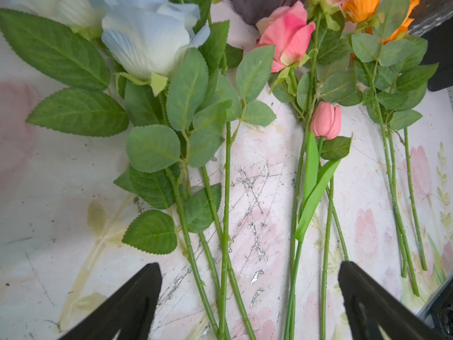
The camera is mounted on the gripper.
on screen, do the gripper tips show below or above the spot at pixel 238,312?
Above.
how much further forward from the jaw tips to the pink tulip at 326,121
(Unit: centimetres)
16.3 cm.
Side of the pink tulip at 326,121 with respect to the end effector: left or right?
Right.
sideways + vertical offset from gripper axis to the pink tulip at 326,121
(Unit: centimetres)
Right: 9.1 cm, up: 3.0 cm.
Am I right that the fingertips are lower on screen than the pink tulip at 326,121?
Yes.
